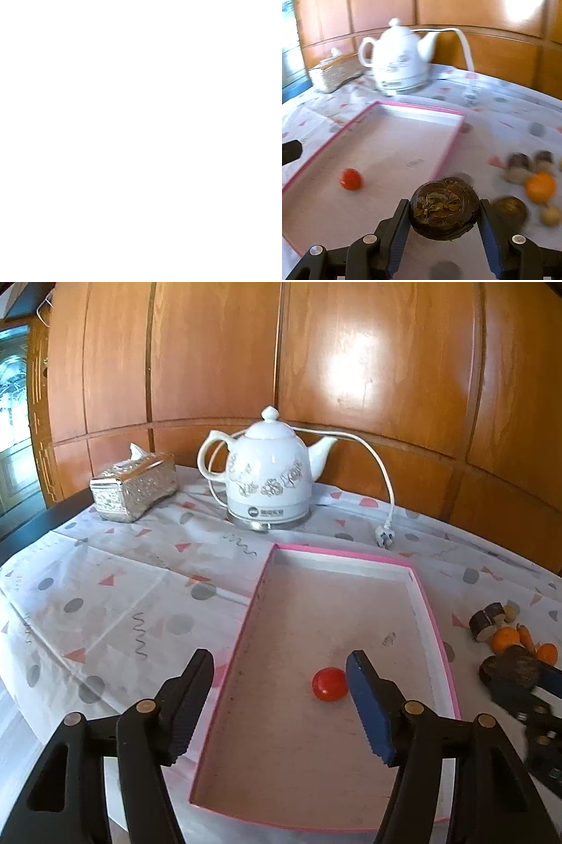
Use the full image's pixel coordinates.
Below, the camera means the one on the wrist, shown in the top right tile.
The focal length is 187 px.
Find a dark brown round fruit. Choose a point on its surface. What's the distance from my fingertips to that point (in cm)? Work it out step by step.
Where the fingertips would meet: pixel (445, 205), depth ≈ 12.9 cm
Dark brown round fruit: pixel (445, 209), depth ≈ 9.9 cm
Ahead = object depth - fingertip depth = 9.9 - 12.9 = -3.0 cm
Right of the fingertips ≈ 0.0 cm
Down from the fingertips ≈ -0.6 cm
Total distance = √(ahead² + right² + down²) = √((-3.0)² + 0.0² + (-0.6)²) = 3.1 cm
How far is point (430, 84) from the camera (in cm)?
47.8
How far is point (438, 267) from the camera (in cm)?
15.7
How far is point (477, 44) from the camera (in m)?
0.43
